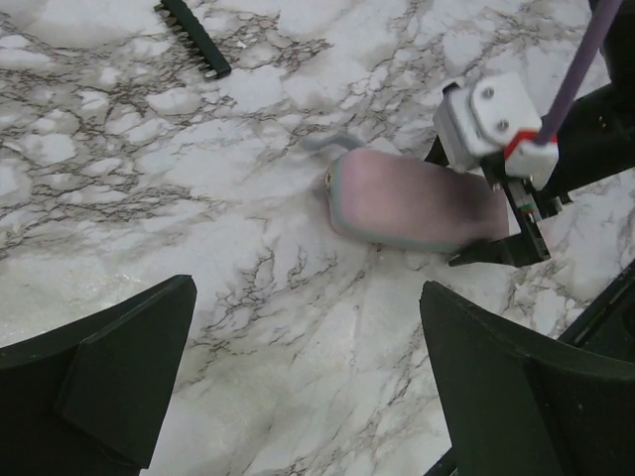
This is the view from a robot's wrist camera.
Find the distance between the umbrella @ 417,203 and the camera. Measure in inches.
Estimated at 12.4 inches.
Who is nearer to the camera, pixel 228,363 or pixel 131,312?
Going with pixel 131,312.
quick q: pixel 44,48 under 5 inches from the cam?
no
the depth at pixel 183,16? Measure in inches.
Somewhere near 12.3 inches.
What is the depth separation between pixel 576,158 and pixel 303,82, the farther of the two? Measure in inches.
Pixel 303,82 is farther by 4.2 inches.
Checking: how far is pixel 323,298 from my camera right now? Measure in inches.
Pixel 323,298 sits about 12.6 inches away.
